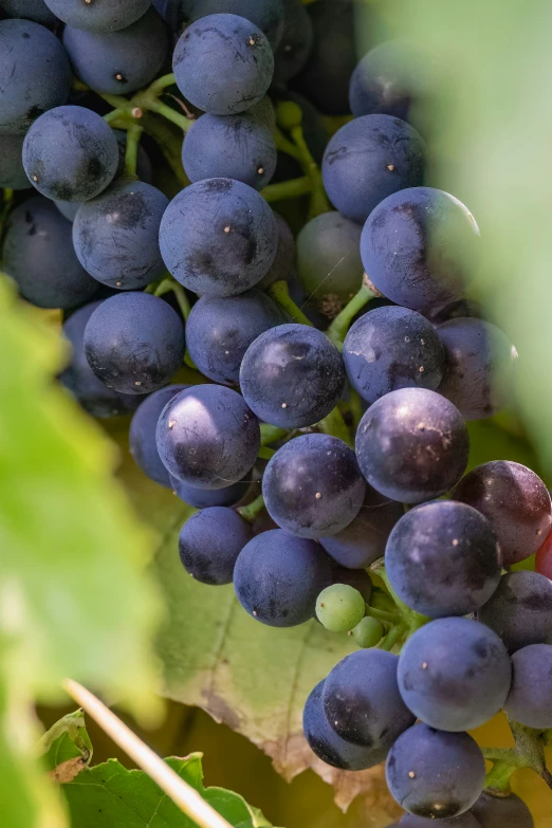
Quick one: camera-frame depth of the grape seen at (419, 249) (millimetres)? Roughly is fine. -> 148 mm
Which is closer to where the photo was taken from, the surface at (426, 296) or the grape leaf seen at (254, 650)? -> the surface at (426, 296)
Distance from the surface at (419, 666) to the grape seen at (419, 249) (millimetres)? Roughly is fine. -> 49 mm
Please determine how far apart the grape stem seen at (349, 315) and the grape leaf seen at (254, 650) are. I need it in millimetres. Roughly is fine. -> 58 mm
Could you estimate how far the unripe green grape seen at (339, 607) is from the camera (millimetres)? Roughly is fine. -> 146 mm
